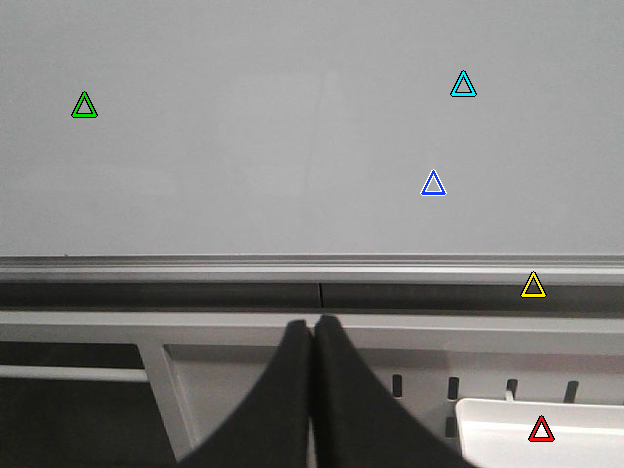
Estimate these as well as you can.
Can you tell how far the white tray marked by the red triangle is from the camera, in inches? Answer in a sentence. The camera sees the white tray marked by the red triangle at a depth of 13 inches.
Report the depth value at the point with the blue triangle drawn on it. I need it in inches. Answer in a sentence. The distance from the camera to the point with the blue triangle drawn on it comes out to 11 inches.
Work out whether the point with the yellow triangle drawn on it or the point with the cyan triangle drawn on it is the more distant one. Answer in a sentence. Measured from the camera, the farther of the point with the yellow triangle drawn on it and the point with the cyan triangle drawn on it is the point with the yellow triangle drawn on it.
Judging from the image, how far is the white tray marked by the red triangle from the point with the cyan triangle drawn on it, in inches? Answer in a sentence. The Euclidean distance from the white tray marked by the red triangle to the point with the cyan triangle drawn on it measures 10 inches.
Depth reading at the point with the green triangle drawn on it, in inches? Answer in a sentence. The distance from the camera to the point with the green triangle drawn on it comes out to 11 inches.
